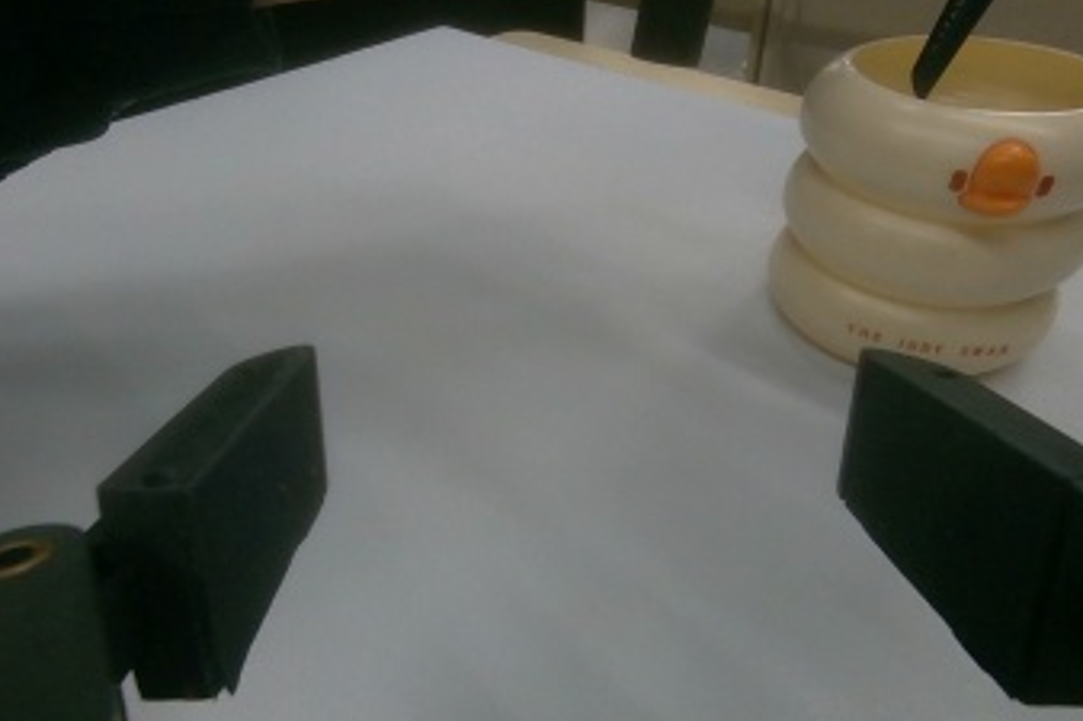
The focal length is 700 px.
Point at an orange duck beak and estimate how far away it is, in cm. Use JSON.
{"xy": [998, 177], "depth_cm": 20.0}
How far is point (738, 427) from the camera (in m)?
0.246
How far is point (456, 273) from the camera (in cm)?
32.8
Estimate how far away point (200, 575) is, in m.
0.064
